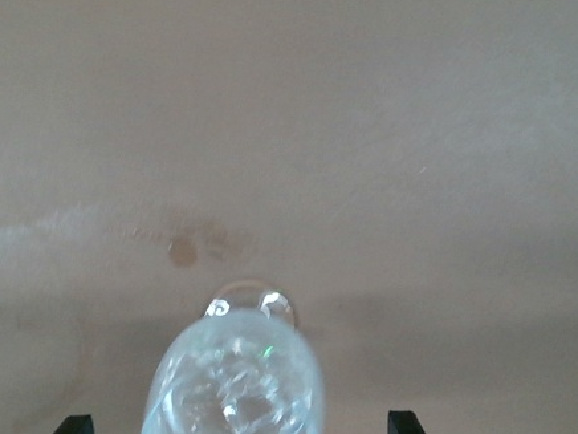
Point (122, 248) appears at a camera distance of 370 millimetres.
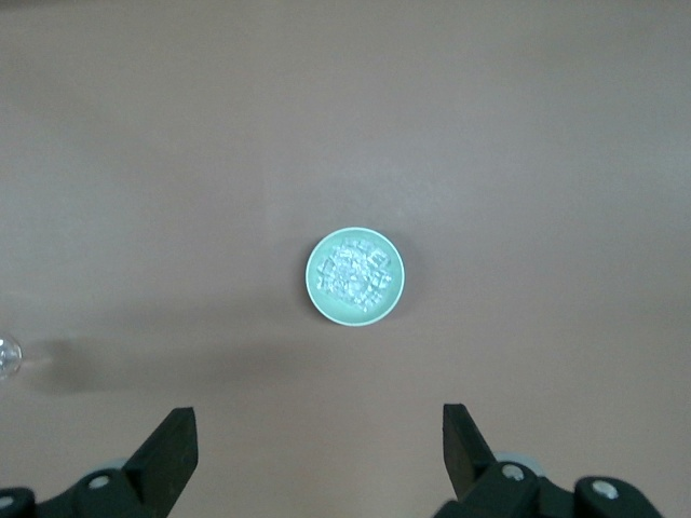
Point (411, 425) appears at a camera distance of 639 millimetres.
